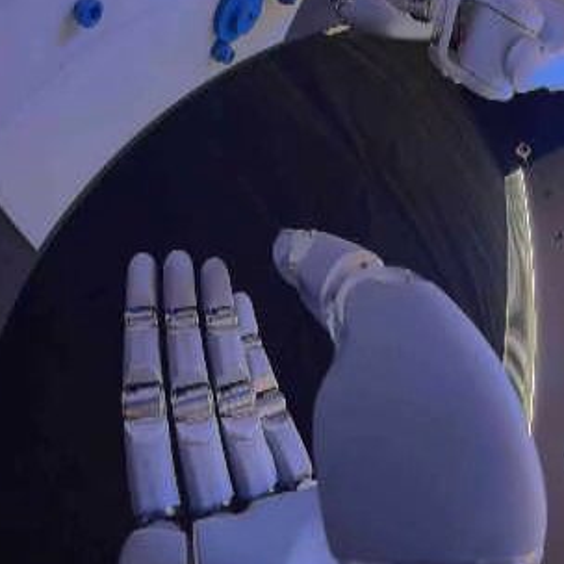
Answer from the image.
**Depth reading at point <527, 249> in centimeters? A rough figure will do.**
about 146cm

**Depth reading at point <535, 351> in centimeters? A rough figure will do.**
about 110cm

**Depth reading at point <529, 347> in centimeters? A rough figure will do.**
about 115cm

